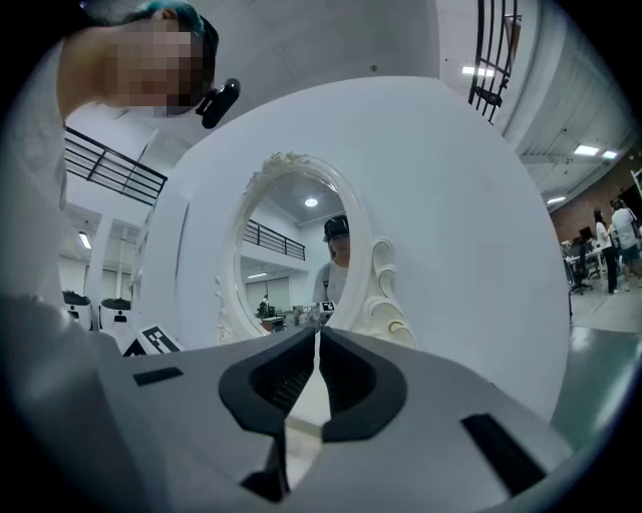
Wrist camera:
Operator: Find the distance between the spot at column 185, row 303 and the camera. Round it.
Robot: Maybe 71 cm.
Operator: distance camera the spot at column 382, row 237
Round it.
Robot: It's 32 cm away.
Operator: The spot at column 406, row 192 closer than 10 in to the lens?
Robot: no
